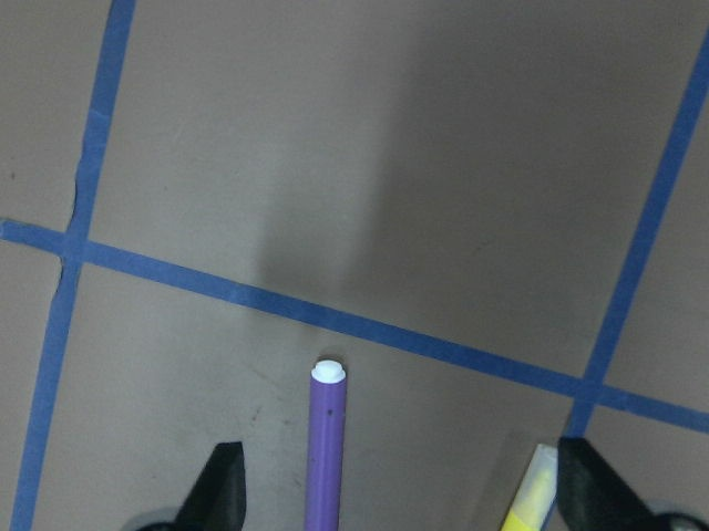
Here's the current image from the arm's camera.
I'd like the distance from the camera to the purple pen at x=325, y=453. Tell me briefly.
Somewhere near 23 cm.
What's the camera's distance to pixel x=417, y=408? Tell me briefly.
Around 24 cm.
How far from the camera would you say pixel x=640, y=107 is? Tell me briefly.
22 cm from the camera.
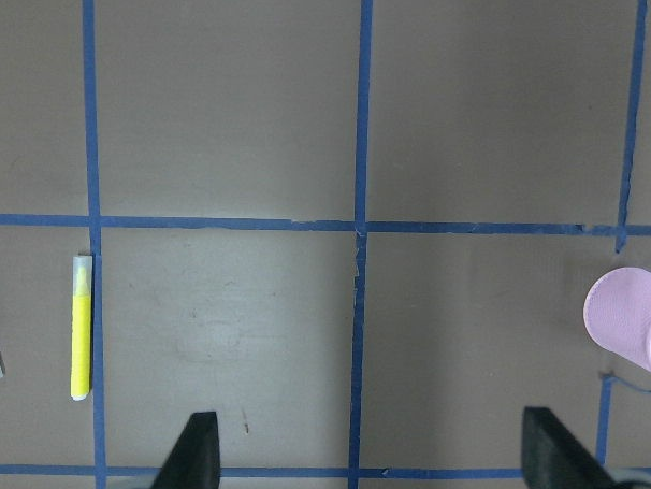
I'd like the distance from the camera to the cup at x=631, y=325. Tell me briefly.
Somewhere near 40 cm.
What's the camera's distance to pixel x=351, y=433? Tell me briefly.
Around 48 cm.
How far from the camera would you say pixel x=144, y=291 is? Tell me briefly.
46 cm from the camera.
